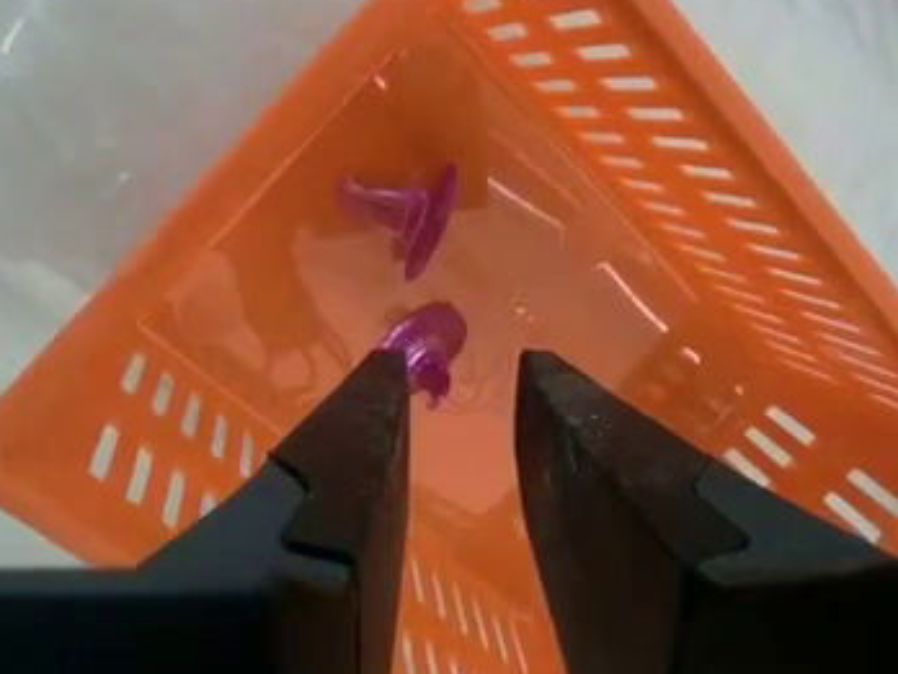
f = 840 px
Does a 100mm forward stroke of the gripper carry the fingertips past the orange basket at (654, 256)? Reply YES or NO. YES
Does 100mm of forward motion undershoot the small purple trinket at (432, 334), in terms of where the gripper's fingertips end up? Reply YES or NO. NO
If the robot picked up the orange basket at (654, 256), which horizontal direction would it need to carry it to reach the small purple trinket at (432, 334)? left
